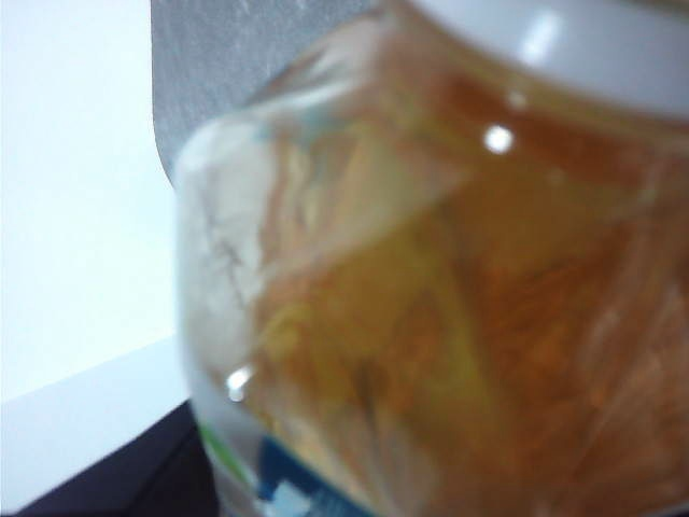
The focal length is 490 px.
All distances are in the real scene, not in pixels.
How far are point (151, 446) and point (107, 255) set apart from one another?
0.773 metres

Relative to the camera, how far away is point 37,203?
0.634 metres

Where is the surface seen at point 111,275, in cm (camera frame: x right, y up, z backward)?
(-39.2, -2.6, -79.8)

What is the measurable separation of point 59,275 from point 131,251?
0.358ft

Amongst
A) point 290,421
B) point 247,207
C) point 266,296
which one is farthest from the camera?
point 247,207

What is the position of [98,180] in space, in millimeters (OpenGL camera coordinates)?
(-349, 108, -676)

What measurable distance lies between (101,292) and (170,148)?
0.902 ft

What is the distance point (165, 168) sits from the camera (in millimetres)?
735

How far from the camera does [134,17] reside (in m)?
0.551

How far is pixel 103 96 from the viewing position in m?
0.596

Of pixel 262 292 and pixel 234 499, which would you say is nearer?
pixel 234 499

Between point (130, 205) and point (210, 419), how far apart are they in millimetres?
725

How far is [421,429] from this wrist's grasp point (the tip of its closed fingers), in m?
0.088

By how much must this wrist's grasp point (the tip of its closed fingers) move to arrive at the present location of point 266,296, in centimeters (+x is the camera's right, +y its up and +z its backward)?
(-4.6, 1.0, -13.2)

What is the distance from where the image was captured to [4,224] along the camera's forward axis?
0.622 metres

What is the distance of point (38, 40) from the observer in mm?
509

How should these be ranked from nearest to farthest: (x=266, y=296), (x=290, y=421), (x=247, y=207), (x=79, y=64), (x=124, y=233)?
(x=290, y=421) → (x=266, y=296) → (x=247, y=207) → (x=79, y=64) → (x=124, y=233)

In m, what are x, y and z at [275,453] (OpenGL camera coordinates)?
(-0.017, -0.043, -0.109)

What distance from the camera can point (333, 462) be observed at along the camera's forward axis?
0.530 feet

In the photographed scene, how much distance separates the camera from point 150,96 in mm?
636

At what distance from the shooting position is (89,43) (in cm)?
54.3

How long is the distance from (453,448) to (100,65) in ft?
1.867

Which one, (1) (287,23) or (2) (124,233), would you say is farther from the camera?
(2) (124,233)

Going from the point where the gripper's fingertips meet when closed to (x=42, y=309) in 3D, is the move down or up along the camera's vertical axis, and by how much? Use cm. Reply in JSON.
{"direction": "down", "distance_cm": 4.7}

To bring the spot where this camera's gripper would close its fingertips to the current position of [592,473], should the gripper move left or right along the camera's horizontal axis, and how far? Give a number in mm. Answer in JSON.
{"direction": "right", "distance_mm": 35}

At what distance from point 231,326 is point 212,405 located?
0.135 metres

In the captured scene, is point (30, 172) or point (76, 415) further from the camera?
point (76, 415)
